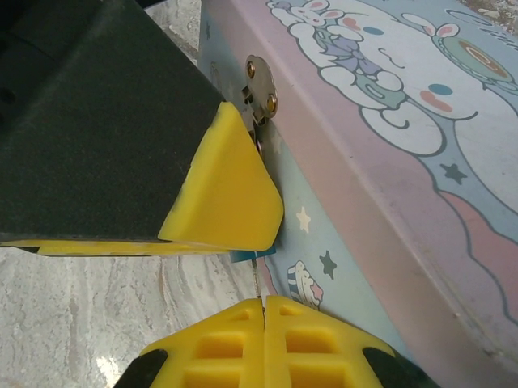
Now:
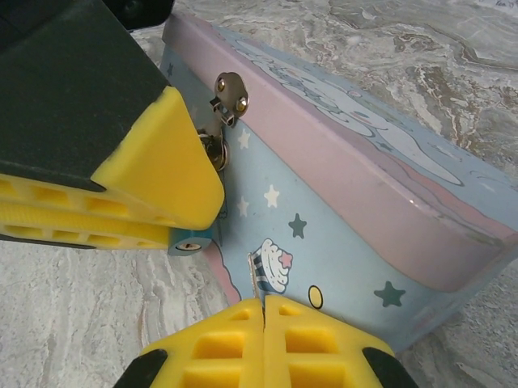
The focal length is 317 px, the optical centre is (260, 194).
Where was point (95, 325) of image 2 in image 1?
[114, 287]
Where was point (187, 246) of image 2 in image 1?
moved
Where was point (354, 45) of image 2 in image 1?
out of view
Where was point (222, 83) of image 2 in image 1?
moved
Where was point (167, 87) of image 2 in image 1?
moved
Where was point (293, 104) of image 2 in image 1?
moved
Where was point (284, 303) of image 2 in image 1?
moved
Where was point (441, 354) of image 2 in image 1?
hidden
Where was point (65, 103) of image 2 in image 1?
moved
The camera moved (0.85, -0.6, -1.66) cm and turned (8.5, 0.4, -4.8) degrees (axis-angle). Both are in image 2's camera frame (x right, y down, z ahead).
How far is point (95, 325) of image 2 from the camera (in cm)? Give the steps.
Same point in image 1: (114, 287)
Lens distortion: small
Corrected for the turn = (114, 287) rotated by (-8.5, -0.4, 4.8) degrees = (94, 327)
Parallax in y = 327 - 325 = 2 px, too small to triangulate
Depth ~ 19.7 cm
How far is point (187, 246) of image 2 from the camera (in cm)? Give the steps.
Same point in image 1: it moved, so can't triangulate
Depth ~ 11.2 cm
